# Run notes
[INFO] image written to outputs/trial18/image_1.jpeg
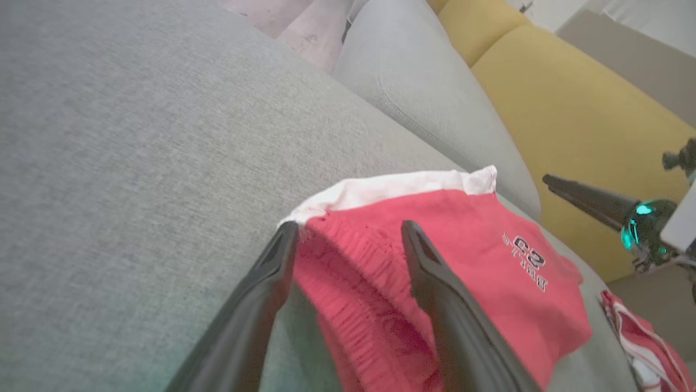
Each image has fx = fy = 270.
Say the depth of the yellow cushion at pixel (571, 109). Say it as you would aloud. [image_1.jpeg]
seventy-nine centimetres
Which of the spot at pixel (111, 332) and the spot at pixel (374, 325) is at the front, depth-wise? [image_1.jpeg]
the spot at pixel (111, 332)
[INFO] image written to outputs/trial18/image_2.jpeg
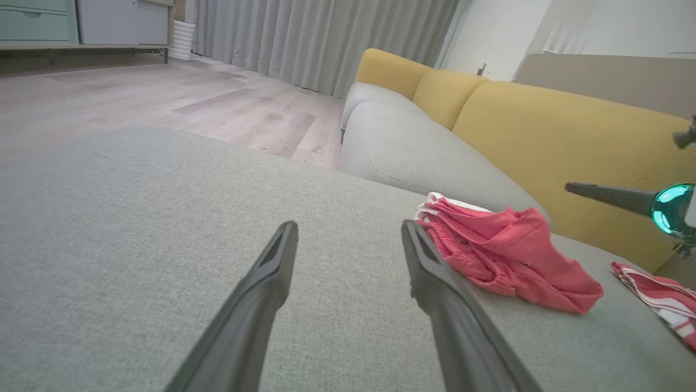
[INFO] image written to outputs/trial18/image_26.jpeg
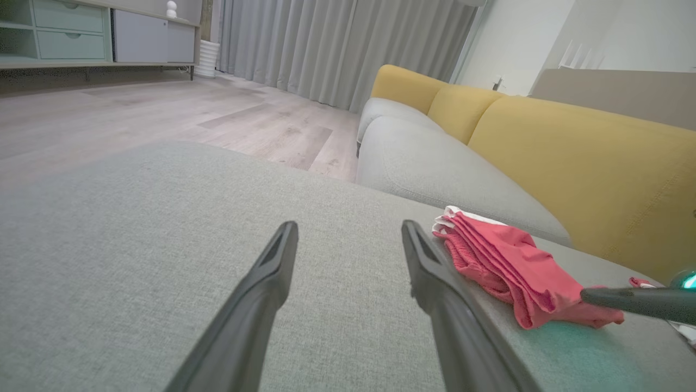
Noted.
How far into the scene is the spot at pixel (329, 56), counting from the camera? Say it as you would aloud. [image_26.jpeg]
three hundred forty centimetres
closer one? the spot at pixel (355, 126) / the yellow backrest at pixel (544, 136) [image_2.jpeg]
the yellow backrest at pixel (544, 136)
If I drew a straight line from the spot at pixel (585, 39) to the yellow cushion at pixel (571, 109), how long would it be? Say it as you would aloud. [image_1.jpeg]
eighty-three centimetres
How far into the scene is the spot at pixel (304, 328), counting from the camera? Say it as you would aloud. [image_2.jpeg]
nineteen centimetres
